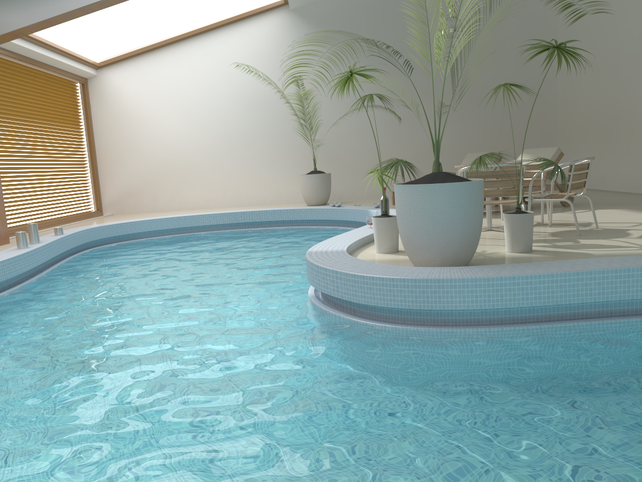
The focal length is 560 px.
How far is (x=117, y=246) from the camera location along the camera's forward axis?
8892 mm

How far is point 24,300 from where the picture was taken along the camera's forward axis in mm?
5203

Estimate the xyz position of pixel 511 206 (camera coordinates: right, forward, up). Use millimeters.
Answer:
(2938, 8556, 526)

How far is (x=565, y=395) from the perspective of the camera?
8.11 feet

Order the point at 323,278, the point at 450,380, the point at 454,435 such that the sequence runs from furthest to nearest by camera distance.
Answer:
the point at 323,278
the point at 450,380
the point at 454,435

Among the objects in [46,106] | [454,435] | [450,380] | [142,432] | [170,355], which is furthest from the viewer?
[46,106]

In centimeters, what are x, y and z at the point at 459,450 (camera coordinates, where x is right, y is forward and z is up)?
(52, 207, -78)

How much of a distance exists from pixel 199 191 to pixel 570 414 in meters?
11.0

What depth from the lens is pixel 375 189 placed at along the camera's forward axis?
1243 centimetres

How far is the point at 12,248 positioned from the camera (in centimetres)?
652

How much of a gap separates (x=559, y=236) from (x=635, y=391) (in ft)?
10.2

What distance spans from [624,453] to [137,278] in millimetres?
5052

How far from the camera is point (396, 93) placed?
12139mm

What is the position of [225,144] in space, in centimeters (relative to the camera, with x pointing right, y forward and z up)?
(-212, 1231, 213)

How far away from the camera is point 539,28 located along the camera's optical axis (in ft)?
39.2

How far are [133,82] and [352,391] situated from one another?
11191 mm

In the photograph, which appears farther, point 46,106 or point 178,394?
point 46,106

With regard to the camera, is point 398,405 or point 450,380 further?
point 450,380

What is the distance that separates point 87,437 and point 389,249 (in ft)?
10.4

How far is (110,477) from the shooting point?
204 centimetres

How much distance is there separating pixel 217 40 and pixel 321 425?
36.6 ft

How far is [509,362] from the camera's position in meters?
2.91

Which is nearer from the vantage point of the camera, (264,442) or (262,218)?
(264,442)
